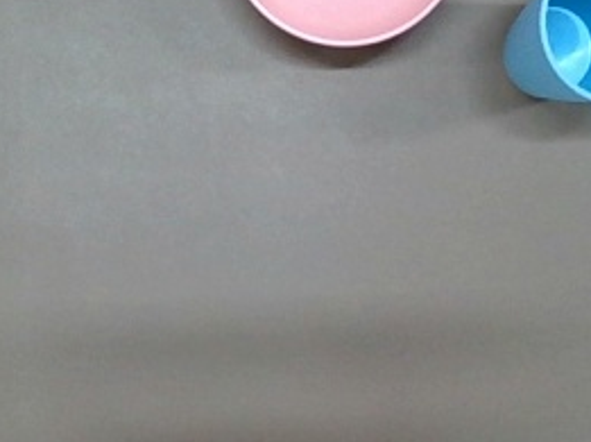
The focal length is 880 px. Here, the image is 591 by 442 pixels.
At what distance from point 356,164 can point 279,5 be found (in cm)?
10.5

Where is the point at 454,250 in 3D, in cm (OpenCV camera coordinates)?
(9.8, 1.9, 55.5)

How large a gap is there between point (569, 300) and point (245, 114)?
0.767 ft

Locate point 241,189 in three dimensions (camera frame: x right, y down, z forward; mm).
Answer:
(-34, -19, 545)

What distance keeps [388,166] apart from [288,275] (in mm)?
91

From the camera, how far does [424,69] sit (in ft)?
1.806

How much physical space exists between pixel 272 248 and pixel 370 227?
0.202ft

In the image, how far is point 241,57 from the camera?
21.36 inches

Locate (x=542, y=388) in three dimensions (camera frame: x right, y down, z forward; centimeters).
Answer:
(15.7, 10.7, 56.2)

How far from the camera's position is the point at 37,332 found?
0.538m

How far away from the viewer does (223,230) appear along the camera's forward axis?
0.545 metres

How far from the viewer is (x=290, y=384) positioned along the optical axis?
551 mm

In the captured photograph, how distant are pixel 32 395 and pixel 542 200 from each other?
0.342 m

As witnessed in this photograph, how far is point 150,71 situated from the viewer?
0.539 m

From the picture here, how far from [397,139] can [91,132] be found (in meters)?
0.188

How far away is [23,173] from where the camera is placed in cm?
53.5

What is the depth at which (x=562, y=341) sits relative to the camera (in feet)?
1.844

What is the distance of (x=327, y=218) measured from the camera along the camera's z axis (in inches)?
21.62
